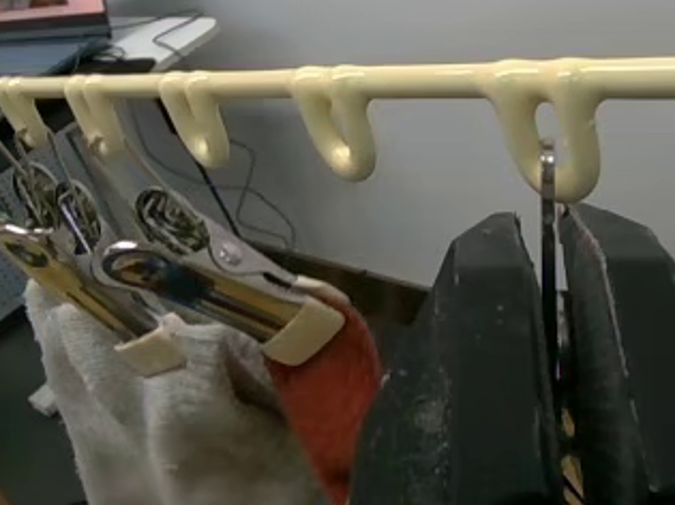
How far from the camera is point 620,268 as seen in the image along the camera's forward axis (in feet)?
0.252

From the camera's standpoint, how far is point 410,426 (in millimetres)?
67

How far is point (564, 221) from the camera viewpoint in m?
0.092

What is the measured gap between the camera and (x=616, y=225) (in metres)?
0.085

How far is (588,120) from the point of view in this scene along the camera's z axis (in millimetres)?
94

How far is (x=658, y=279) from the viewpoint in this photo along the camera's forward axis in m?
0.075

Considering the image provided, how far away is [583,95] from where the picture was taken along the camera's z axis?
3.66 inches

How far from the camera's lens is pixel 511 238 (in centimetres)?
8.6

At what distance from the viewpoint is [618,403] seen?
0.066 m
